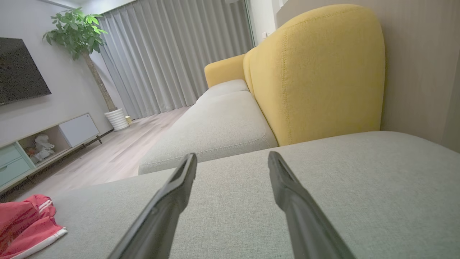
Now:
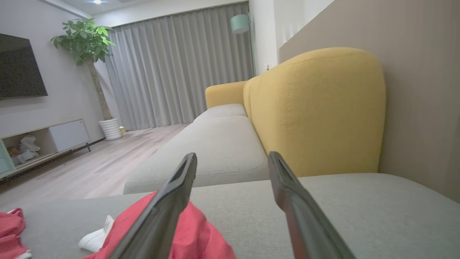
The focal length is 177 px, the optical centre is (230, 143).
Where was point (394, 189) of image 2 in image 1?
[392, 143]
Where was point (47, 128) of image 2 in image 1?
[57, 126]
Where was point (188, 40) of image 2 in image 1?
[180, 17]
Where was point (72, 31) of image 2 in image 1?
[62, 24]
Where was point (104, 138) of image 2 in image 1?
[112, 129]
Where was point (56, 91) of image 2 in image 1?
[58, 89]
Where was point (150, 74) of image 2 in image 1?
[147, 59]
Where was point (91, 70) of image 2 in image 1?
[88, 63]
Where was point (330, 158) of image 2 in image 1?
[331, 121]
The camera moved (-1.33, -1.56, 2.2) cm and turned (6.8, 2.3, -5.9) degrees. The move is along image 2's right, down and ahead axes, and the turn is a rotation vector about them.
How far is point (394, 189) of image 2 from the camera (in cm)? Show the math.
In image 1: (392, 143)
Lens distortion: too large to triangulate
Depth ≈ 34.6 cm
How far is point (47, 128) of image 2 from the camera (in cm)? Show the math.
In image 1: (57, 126)
Lens distortion: too large to triangulate
Depth ≈ 199.3 cm
